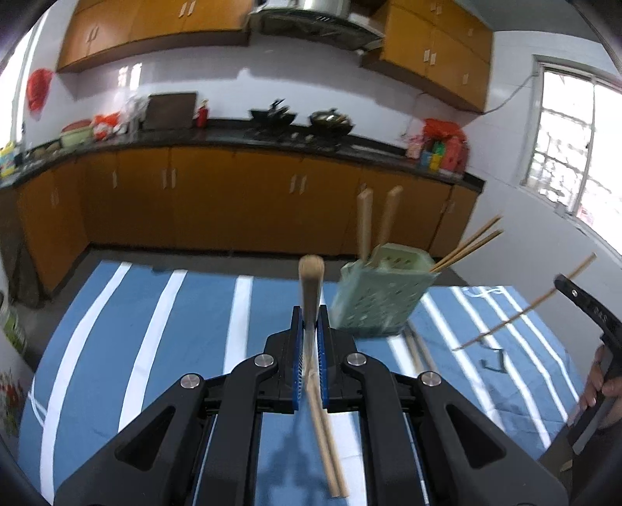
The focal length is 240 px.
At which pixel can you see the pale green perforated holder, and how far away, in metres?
(381, 296), 0.332 metres

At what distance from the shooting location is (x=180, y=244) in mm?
1430

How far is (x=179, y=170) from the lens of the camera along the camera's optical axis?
117.5 centimetres

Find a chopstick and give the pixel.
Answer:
(311,288)

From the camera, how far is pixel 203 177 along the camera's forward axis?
1.239 meters

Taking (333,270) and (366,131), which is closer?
(333,270)

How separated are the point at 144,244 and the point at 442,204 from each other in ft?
7.328

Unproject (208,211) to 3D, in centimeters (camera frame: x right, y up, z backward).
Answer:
(-62.1, 25.0, -135.7)

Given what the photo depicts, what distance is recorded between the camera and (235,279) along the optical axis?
1.456 ft

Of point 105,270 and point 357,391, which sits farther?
point 105,270

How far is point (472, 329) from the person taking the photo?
1.435 feet

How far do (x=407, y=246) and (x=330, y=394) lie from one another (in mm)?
1933

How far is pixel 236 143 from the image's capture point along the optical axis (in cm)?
118.2

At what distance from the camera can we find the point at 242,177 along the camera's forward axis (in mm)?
1298

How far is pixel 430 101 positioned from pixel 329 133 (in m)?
1.212

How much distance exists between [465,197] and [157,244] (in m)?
2.397

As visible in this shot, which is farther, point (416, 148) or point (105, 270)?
point (416, 148)

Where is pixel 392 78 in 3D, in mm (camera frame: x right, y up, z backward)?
(707, 1497, -1571)

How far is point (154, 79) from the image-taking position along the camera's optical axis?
1204 millimetres
